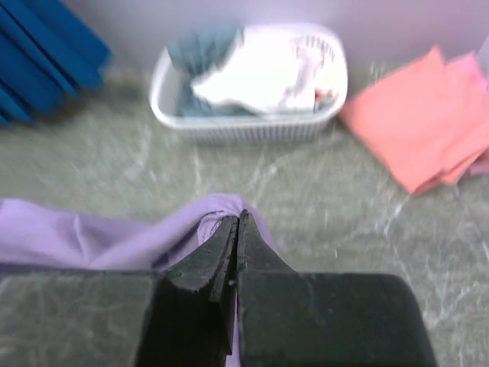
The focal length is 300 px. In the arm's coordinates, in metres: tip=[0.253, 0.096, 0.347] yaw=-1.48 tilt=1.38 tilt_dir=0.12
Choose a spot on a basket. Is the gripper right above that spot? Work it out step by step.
Basket: at (298, 128)
Spot straight below the gripper: (280, 304)
Gap right in the image ≈ 0.045 m
Gap up in the image ≈ 0.281 m
Image right, in the arm's axes = (cos(yaw), sin(yaw)) = (cos(-1.48), sin(-1.48)) = (0.091, -0.996)
Image up, in the arm's axes = (-sin(yaw), cos(yaw)) = (0.996, 0.091)
Move = gap right × image right + gap up × image up = 0.045 × (0.091, -0.996) + 0.281 × (0.996, 0.091) = (0.284, -0.019) m
Target = tip + move = (0.253, 0.096) + (0.284, -0.019) = (0.537, 0.077) m
Length of the move = √(0.284² + (-0.019)²) = 0.285 m
Lined up (within 0.02 m)? 0.285 ≥ 0.02, so no
